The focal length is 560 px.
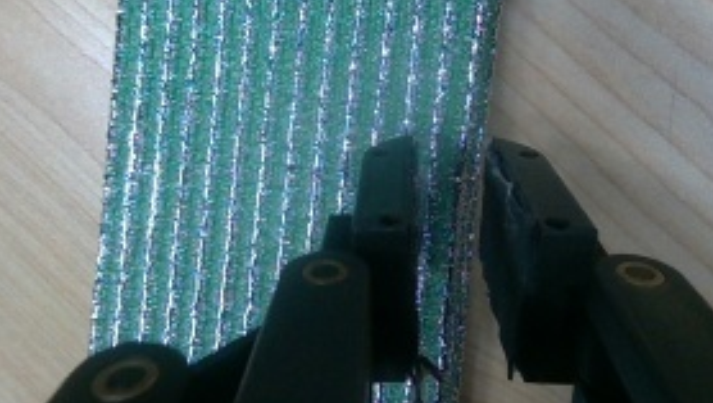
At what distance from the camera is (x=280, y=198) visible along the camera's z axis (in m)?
0.121

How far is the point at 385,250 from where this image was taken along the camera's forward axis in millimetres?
75

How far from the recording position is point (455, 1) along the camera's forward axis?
4.13 inches

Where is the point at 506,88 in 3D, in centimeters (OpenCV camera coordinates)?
(3.3, -2.5, 11.8)

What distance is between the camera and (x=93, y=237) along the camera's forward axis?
151 mm

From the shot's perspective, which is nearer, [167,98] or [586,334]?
[586,334]

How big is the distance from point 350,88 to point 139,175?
5.2 cm

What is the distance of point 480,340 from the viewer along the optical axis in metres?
0.119

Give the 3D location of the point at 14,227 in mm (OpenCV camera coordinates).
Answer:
(-92, 7, 157)

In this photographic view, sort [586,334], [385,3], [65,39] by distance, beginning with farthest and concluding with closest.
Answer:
[65,39], [385,3], [586,334]

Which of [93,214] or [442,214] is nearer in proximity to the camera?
[442,214]

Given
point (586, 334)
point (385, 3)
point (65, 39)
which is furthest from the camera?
point (65, 39)

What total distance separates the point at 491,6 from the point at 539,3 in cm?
2.0

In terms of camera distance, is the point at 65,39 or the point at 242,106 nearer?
the point at 242,106

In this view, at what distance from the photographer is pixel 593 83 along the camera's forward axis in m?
0.120

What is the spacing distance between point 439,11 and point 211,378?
7.7 centimetres

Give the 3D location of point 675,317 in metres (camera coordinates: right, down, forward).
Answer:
(0.036, 0.013, 0.062)

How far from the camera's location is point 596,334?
0.231 ft

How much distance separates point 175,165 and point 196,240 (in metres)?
0.017

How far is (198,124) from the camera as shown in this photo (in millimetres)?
122

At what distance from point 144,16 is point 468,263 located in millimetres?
85

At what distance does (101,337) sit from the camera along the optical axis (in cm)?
13.7

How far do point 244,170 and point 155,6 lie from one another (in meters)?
0.040
